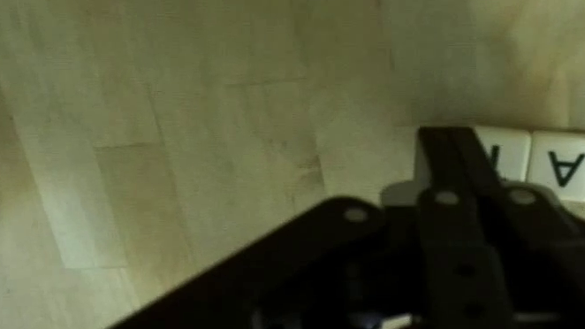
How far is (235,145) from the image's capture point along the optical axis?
0.194m

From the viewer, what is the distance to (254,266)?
10.7 centimetres

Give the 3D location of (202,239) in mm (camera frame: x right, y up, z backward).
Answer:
(-28, -23, -211)

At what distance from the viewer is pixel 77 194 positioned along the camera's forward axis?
0.212 metres

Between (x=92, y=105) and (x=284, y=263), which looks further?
(x=92, y=105)

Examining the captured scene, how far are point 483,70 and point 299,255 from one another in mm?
88

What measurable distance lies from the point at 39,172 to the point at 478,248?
0.507ft

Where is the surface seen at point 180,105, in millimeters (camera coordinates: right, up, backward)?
(-33, 17, -192)

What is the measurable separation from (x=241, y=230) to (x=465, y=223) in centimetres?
10.1

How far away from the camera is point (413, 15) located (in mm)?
167

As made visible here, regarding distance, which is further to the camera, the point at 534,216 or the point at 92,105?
the point at 92,105

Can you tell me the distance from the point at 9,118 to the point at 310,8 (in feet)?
0.334

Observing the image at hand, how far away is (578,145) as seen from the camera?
0.560 feet

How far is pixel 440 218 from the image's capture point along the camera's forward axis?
4.73 inches

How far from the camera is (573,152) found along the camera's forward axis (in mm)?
172

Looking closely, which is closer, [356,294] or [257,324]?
[257,324]

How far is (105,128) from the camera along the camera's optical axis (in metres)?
0.200

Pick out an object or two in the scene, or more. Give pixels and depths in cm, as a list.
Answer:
- tile (567, 167): 17.4 cm
